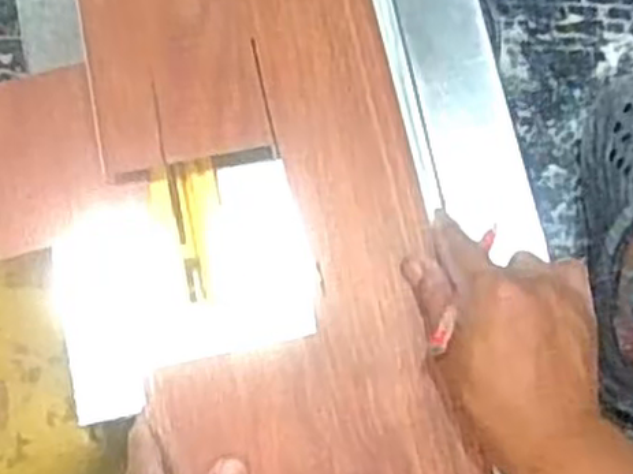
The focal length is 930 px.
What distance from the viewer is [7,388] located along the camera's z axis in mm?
560

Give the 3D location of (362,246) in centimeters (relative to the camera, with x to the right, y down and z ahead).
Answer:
(2.7, 0.6, 53.6)

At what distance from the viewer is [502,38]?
848 millimetres

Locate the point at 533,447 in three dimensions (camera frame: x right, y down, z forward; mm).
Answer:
(105, 102, 448)

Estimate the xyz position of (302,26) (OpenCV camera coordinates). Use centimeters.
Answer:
(-0.8, -12.9, 56.7)

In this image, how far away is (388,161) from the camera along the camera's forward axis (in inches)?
21.54

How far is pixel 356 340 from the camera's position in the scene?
1.719ft

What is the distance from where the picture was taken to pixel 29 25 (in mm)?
587

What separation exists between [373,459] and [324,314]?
85 millimetres

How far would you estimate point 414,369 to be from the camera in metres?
0.517

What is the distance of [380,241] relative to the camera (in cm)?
53.6

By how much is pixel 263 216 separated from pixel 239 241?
0.020 m

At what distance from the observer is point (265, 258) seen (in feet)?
1.802

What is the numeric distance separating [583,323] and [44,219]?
31.9 centimetres

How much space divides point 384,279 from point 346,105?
10.8 centimetres

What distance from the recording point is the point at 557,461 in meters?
0.442

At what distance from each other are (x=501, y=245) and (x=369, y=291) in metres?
0.081

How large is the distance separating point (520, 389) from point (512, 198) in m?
0.139
